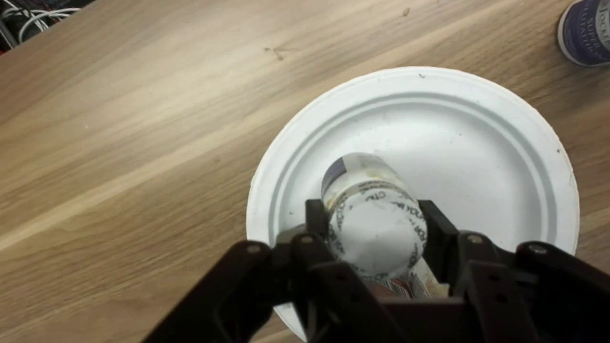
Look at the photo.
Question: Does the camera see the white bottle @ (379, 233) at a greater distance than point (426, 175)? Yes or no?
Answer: No

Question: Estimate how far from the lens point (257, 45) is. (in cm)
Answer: Point (257, 45) sits about 24.3 cm away.

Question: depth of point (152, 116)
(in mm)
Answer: That's 257 mm.

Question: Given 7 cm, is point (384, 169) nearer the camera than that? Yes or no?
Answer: No

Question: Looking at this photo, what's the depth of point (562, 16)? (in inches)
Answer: I'd estimate 8.7 in.

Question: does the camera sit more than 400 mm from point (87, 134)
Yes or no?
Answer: No

